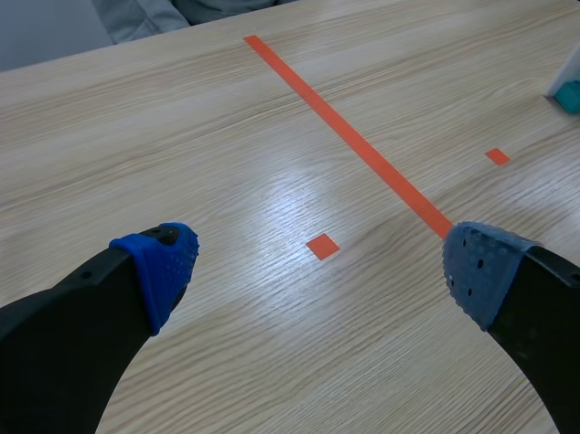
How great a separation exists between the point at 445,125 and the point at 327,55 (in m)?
0.17

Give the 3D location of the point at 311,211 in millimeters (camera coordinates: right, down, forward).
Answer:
(18, -4, 301)

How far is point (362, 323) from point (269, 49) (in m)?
0.35

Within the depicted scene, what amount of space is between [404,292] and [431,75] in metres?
0.29

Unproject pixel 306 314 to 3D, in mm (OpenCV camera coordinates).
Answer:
(12, 68, 250)

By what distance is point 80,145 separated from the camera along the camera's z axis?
13.20 inches

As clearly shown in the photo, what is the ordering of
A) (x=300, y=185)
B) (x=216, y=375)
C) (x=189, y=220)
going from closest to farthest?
(x=216, y=375) → (x=189, y=220) → (x=300, y=185)

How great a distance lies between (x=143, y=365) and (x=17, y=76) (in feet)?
1.19

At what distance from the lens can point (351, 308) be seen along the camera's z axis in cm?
25.4

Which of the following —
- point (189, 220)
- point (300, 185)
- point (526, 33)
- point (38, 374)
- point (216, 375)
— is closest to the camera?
point (38, 374)

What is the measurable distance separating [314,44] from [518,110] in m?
0.25

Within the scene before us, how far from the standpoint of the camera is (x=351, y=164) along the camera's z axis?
1.096 ft

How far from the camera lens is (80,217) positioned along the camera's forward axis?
290 millimetres

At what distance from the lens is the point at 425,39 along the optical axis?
0.47m

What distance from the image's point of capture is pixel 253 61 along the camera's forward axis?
0.42 m

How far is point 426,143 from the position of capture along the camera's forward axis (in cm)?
35.5

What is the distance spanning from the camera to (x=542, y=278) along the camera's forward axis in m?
0.08

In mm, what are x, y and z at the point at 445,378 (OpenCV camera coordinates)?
(100, 105, 229)

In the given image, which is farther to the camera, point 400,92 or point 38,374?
point 400,92

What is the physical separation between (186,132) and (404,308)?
253 millimetres

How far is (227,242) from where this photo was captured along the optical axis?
11.07 inches

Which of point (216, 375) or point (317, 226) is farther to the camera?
point (317, 226)

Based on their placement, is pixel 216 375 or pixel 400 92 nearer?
pixel 216 375
